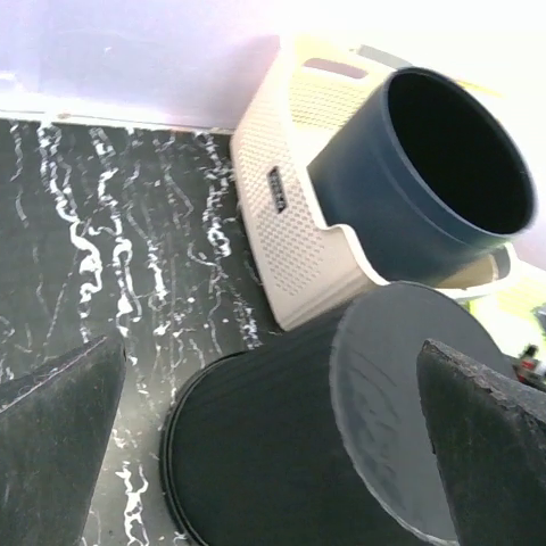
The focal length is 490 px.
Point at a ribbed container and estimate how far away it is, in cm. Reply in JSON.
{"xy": [298, 465], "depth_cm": 32.5}
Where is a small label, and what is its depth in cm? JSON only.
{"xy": [274, 171], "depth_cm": 59.3}
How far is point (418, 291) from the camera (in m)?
0.375
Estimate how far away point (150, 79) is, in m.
0.632
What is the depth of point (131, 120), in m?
0.662
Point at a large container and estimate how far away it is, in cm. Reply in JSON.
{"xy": [441, 158], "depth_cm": 64.1}
